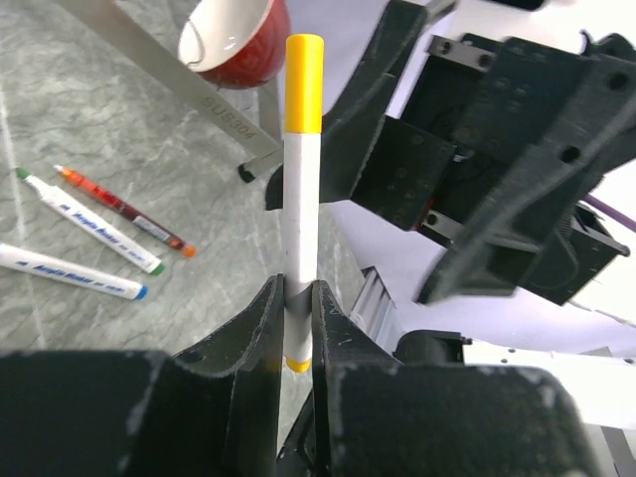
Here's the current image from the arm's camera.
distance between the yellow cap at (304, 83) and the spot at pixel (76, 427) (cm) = 11.4
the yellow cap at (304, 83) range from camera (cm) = 12.3
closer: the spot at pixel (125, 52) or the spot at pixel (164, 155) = spot at pixel (125, 52)
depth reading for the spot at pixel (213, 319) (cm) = 33.5
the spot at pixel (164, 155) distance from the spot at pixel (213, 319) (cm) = 15.5
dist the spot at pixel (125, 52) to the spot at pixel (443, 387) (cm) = 33.8
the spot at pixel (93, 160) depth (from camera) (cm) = 28.9
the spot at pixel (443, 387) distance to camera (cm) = 3.3
